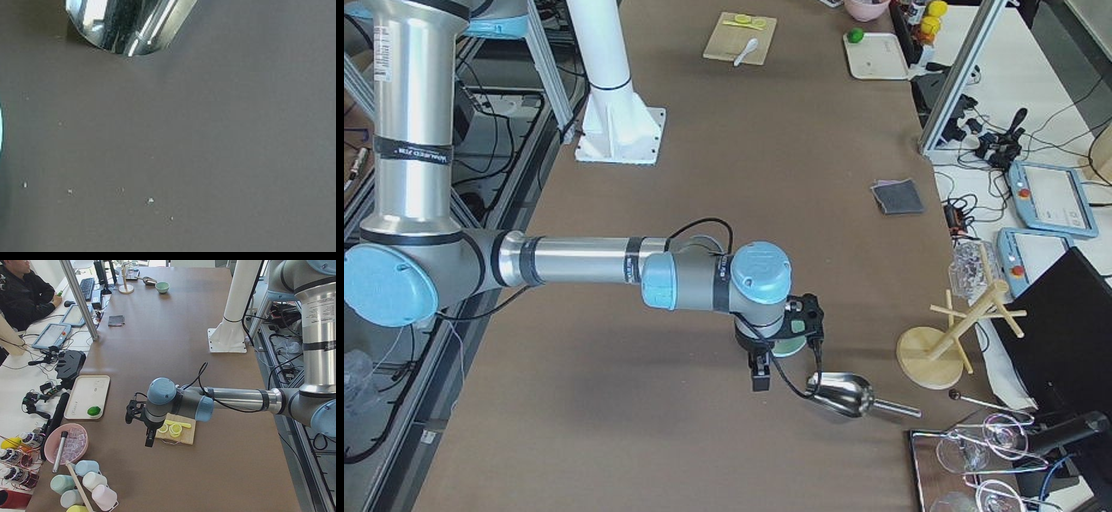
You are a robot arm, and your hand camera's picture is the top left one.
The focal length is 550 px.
Is pixel (246, 130) less than 0.61 m out from the lens? Answer yes or no.
Answer: yes
Judge whether pixel (303, 24) lies more than 0.9 m away from the camera. Answer yes or no.
Answer: no
What's the distance from my viewpoint to pixel (240, 201)?
Answer: 0.365 m
